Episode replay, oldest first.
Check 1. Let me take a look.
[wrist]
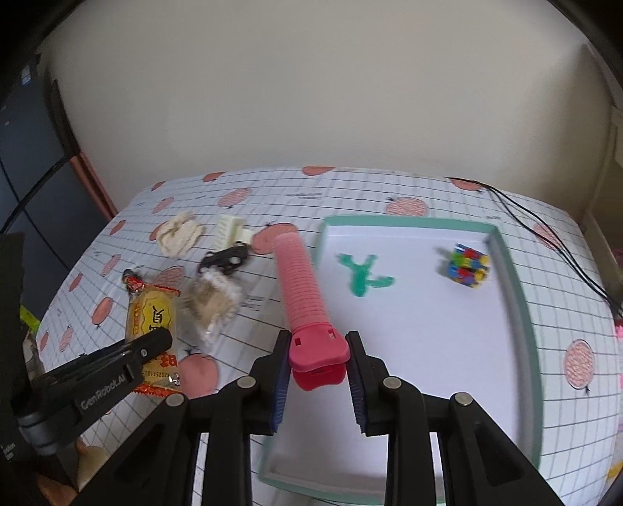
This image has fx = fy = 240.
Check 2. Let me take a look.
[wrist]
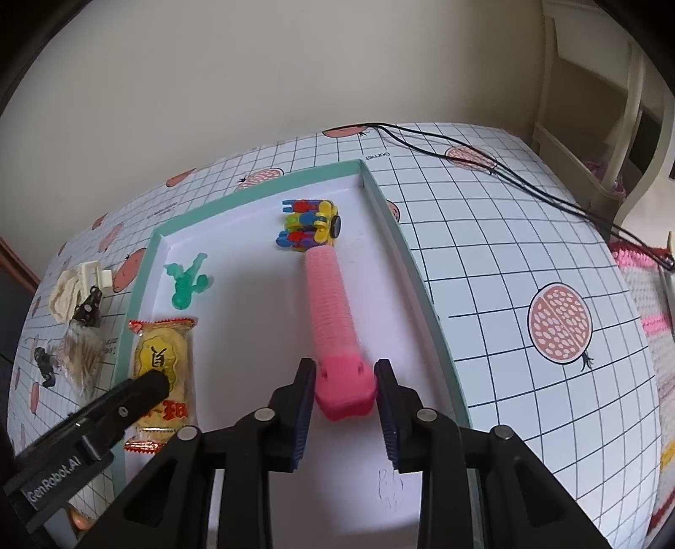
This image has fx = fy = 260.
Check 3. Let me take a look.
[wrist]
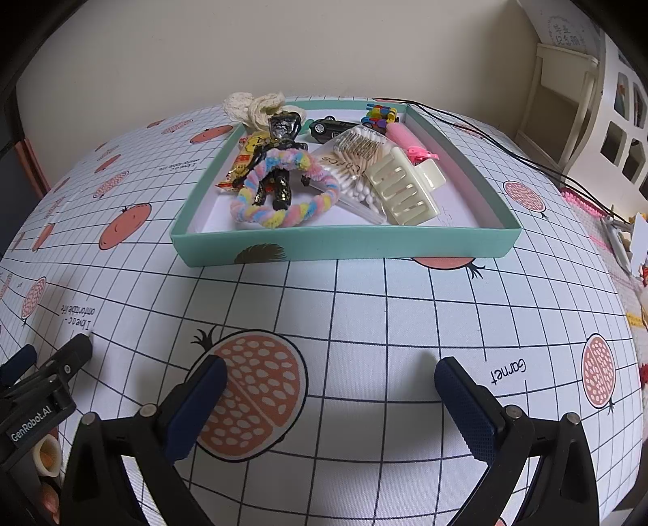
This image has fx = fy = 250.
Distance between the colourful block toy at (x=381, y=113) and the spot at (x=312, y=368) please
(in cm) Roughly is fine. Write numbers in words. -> Twenty-nine centimetres.
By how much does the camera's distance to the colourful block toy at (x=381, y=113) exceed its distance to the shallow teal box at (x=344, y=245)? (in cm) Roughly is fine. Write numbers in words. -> Twelve centimetres.
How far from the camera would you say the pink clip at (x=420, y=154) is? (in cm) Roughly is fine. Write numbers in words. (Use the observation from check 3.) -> Nineteen centimetres.
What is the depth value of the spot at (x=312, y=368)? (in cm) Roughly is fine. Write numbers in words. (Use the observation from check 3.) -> Eleven centimetres.
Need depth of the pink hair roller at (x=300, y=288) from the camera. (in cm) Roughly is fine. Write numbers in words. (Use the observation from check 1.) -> Fourteen centimetres.
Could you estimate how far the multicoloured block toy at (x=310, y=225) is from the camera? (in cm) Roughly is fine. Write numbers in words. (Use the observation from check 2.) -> Seventeen centimetres.
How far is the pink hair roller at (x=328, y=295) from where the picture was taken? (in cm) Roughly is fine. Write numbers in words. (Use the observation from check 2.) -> Fourteen centimetres.
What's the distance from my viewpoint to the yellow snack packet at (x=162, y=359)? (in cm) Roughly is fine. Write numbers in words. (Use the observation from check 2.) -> Fourteen centimetres.
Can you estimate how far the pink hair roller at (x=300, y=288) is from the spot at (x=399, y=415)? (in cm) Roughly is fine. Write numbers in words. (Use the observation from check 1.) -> Nine centimetres.
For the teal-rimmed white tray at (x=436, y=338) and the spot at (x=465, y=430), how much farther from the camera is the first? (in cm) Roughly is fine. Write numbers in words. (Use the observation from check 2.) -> Six centimetres.
